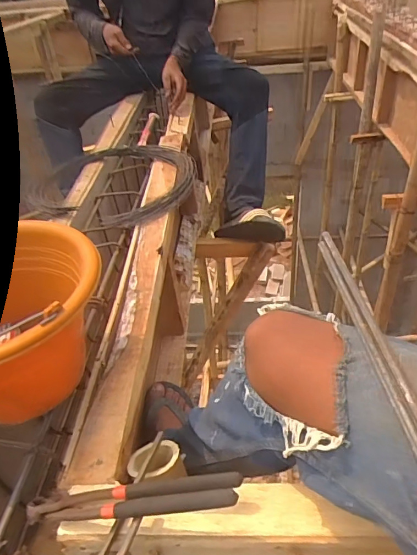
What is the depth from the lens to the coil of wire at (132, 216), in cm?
96.1
